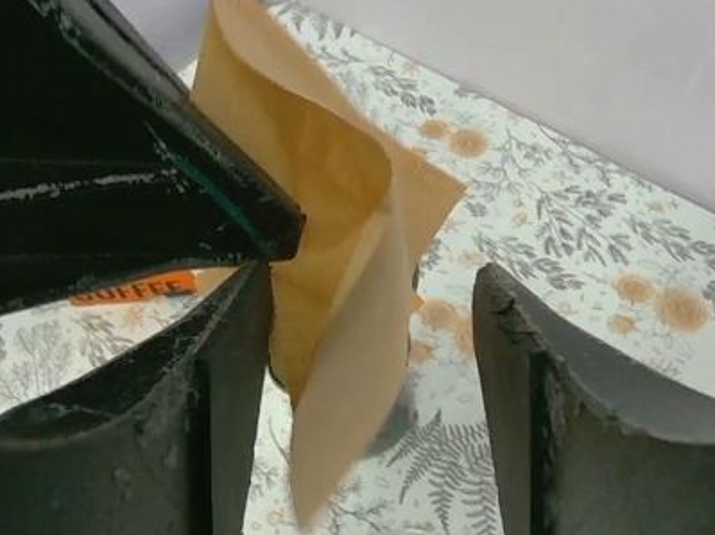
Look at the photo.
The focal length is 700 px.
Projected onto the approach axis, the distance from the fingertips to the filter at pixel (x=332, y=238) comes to 0.01 m.
